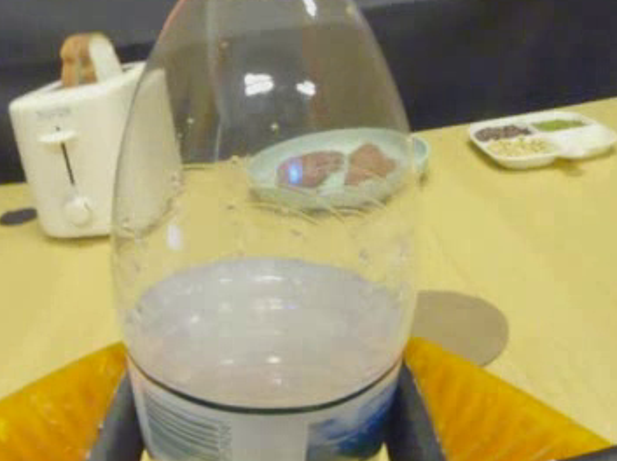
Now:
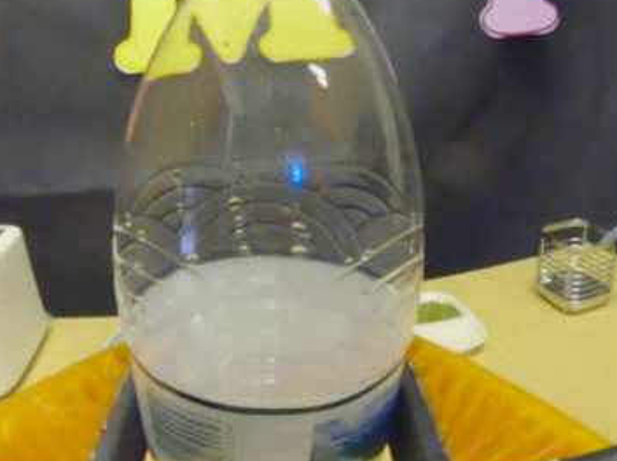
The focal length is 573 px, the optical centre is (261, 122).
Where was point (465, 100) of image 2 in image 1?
out of view
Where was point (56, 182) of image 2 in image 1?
hidden
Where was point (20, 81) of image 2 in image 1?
out of view
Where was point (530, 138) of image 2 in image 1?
out of view
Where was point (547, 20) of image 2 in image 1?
out of view
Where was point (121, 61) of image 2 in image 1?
out of view
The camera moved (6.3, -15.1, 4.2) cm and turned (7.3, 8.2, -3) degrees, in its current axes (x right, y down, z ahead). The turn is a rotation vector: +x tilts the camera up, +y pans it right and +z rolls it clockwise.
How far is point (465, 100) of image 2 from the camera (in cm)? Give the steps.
Same point in image 1: out of view, so can't triangulate
Depth by eye ~ 85.5 cm
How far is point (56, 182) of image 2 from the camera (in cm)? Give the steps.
Same point in image 1: hidden, so can't triangulate
Depth by eye ~ 72.8 cm
